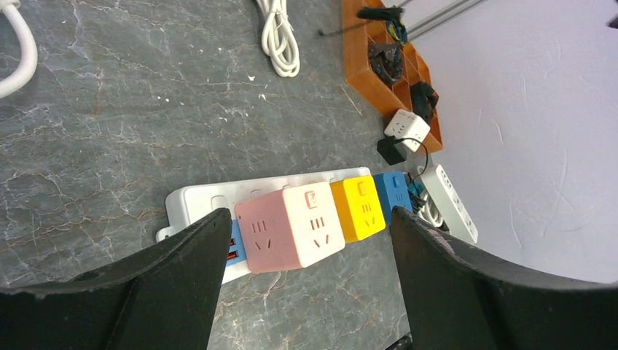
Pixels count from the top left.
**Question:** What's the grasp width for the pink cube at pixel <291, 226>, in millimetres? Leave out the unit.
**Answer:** 80

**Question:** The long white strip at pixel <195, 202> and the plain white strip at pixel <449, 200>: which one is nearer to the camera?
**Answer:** long white strip

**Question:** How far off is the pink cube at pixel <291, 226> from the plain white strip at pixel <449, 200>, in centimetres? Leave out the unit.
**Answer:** 44

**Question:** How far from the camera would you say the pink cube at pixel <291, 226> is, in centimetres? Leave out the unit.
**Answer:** 22

